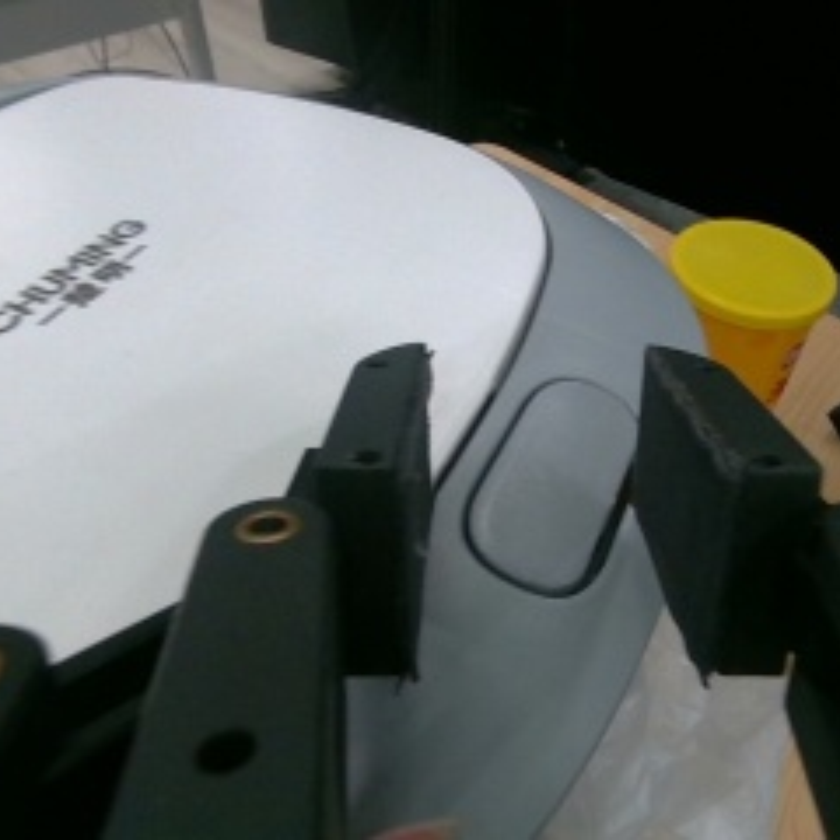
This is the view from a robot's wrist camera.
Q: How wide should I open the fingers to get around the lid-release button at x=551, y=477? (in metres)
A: Around 0.020 metres across.
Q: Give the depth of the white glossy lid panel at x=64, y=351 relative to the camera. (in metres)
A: Approximately 0.128 metres.
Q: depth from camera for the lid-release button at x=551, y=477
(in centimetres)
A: 11.8 centimetres or so.
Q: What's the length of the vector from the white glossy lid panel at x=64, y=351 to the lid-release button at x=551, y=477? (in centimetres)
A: ~8.5 centimetres
